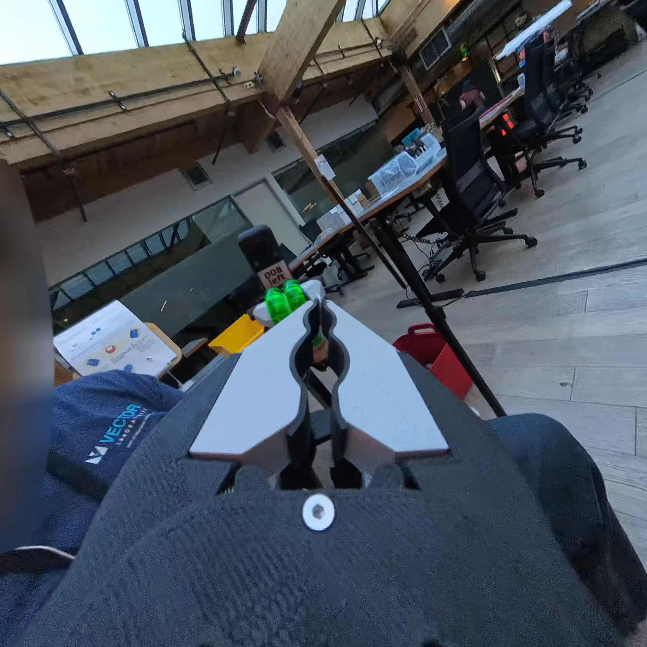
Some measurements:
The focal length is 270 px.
Q1. Estimate how far from the lens the yellow bin at x=238, y=334 is.
A) 1.2m
B) 0.9m
A1. A

Q2. the black stand pole at x=420, y=290 or the yoyo at x=276, y=303 nearer to camera
A) the yoyo
B) the black stand pole
A2. A

Q3. Looking at this photo, what's the depth of point x=55, y=260?
A) 7.3m
B) 3.7m
C) 28.2m
D) 14.4m
A3. B

Q4. Quick check: how far is point x=555, y=88 from the yellow bin at x=238, y=334?
A) 4.3m
B) 15.1m
C) 6.6m
D) 10.0m
A4. A

Q5. How far is point x=567, y=5 from where the picture was taken?
A) 2.2m
B) 4.3m
C) 8.3m
A5. B

Q6. How long would a straight line from point x=173, y=395 to the yoyo at x=276, y=303 be?
A) 0.3m
B) 0.2m
C) 0.6m
A6. A

